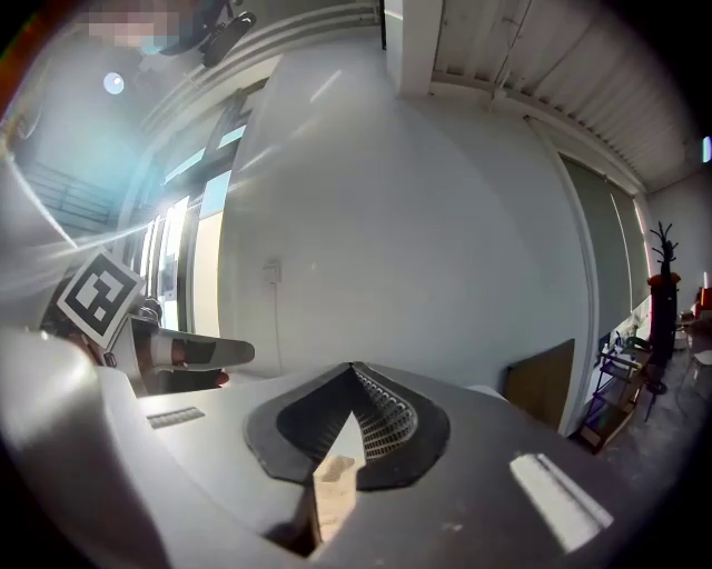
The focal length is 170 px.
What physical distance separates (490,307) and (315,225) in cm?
87.5

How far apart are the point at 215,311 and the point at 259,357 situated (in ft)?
2.507

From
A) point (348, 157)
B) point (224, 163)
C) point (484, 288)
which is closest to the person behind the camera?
point (484, 288)

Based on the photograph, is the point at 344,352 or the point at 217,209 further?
the point at 217,209

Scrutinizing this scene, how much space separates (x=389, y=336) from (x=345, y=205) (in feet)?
2.011

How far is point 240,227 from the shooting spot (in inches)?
31.82

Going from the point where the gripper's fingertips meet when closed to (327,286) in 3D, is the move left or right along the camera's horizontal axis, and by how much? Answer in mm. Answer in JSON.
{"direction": "left", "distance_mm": 109}

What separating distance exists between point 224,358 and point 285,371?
69.9cm

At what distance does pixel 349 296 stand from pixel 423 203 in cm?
53.0

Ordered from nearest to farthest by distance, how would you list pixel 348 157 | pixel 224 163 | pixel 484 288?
pixel 484 288, pixel 348 157, pixel 224 163

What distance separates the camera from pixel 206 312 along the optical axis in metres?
1.143

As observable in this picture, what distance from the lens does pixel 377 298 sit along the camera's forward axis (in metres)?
0.684

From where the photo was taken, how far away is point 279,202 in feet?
2.565

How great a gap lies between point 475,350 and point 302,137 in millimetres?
1455

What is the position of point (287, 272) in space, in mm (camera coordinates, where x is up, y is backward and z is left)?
(41, -752, 313)

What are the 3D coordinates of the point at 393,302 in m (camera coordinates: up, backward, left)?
(-0.088, -0.674, -0.159)

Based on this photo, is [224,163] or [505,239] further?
[224,163]

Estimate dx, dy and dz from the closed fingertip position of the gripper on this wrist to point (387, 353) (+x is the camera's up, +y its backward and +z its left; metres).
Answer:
(-0.247, -0.548, -0.145)

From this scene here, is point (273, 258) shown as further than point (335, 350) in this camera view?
Yes

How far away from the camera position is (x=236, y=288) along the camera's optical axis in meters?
0.789

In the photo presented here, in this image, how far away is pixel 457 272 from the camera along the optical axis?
64.8cm

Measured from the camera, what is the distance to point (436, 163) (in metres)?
0.691

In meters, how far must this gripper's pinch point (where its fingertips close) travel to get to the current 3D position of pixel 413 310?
0.610

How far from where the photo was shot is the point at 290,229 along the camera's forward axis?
2.506 feet

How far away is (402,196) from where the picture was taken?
0.702m

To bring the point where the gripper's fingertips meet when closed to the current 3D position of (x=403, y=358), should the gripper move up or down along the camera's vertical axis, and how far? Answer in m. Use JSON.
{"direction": "down", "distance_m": 0.266}

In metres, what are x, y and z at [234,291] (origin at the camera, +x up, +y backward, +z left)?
(-0.055, -0.789, 0.646)
